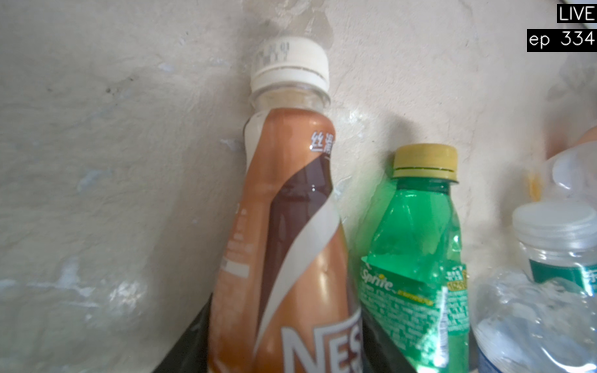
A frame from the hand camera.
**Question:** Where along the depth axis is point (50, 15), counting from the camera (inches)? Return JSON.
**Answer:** {"value_in": 2.8}

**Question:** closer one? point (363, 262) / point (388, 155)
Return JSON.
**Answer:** {"value": "point (363, 262)"}

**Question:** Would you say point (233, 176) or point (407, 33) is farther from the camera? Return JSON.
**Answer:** {"value": "point (407, 33)"}

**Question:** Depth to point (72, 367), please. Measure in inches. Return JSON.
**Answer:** {"value_in": 3.3}

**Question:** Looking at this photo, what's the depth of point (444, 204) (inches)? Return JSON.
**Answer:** {"value_in": 4.7}

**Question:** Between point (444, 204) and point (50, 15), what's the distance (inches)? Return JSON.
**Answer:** {"value_in": 7.3}

